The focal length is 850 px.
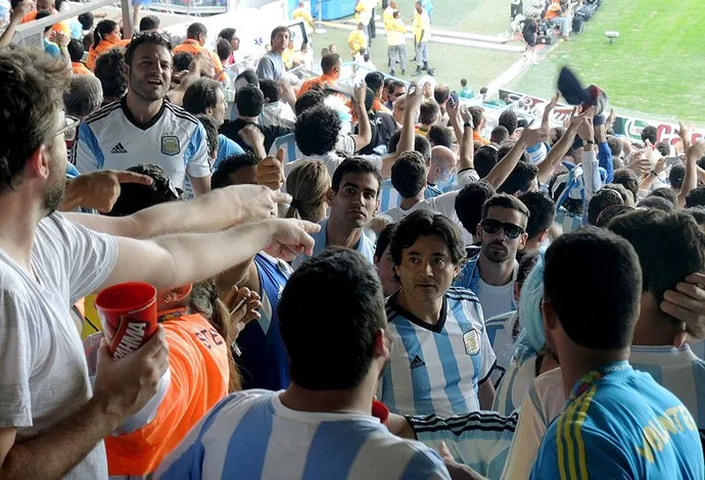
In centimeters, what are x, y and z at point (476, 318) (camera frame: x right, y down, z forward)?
(53, 33, 360)

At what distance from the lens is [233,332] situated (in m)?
2.98

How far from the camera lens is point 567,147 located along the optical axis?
6.93 meters

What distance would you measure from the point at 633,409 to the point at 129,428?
1.18m

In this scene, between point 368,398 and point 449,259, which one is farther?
point 449,259

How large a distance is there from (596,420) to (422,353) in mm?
1490

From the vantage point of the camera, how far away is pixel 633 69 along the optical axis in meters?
23.1

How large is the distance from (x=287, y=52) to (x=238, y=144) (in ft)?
28.4

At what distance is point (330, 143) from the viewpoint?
6.04 meters

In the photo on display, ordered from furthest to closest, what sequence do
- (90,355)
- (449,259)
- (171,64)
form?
(171,64) → (449,259) → (90,355)

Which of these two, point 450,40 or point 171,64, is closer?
point 171,64

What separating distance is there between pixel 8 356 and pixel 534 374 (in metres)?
1.62

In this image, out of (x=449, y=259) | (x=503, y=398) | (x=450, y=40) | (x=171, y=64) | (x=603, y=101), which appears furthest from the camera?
(x=450, y=40)

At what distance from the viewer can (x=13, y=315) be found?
1622 millimetres

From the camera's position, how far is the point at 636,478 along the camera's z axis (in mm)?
1788

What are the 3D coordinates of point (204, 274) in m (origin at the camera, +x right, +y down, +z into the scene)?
(-0.42, 0.10, 2.41)

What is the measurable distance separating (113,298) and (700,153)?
6.11 m

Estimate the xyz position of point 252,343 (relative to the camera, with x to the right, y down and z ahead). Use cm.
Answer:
(-41, 42, 346)

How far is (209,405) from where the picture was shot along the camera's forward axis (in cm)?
232

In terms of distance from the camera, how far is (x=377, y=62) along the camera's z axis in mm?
22250

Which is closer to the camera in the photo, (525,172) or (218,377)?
(218,377)

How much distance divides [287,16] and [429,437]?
15.7m

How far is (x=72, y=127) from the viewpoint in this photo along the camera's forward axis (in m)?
1.83
